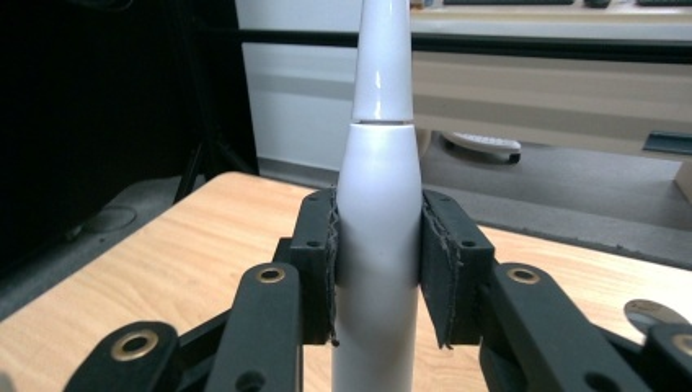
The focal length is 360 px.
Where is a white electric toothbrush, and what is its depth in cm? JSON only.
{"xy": [377, 188], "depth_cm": 8.9}
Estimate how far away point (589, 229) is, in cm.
135.3
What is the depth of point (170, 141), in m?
1.609
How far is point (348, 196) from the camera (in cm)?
9.2
